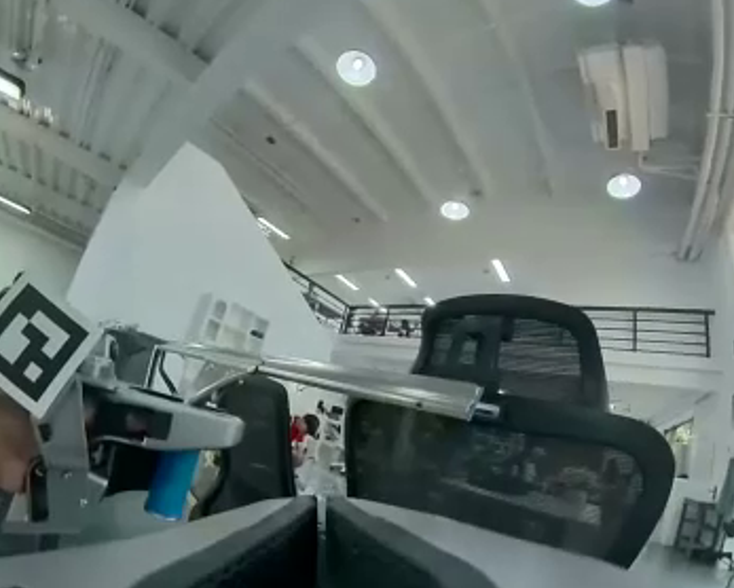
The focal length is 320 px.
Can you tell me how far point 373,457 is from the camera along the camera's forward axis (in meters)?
0.52

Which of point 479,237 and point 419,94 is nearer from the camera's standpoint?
point 419,94

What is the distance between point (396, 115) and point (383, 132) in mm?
414

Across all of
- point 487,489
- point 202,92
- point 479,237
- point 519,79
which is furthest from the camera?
point 479,237

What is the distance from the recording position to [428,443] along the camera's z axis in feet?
1.49

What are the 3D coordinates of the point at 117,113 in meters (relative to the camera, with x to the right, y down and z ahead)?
(-1.906, -1.528, 1.966)

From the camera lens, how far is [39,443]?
0.11 m

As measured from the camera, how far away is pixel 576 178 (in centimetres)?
515.4

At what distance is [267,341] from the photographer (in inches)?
173.05

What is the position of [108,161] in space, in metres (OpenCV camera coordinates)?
(-2.550, -1.453, 2.575)

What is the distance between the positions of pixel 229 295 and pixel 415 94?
4.19m

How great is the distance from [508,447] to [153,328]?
354.0 cm

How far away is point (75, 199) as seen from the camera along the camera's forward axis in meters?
3.46

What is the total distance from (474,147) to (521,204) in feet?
4.75

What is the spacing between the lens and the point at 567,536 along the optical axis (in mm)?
307

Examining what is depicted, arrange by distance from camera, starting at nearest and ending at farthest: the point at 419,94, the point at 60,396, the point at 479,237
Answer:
the point at 60,396 → the point at 419,94 → the point at 479,237

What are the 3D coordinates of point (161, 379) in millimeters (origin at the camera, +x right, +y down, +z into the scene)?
(-1642, 659, 2179)

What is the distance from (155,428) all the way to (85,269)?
3.03 m

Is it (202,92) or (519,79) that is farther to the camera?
(519,79)

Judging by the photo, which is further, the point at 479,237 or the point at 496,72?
the point at 479,237

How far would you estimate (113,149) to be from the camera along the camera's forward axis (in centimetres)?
240.9

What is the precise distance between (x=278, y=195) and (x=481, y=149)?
4.10 metres

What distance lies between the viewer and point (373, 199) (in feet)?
22.54
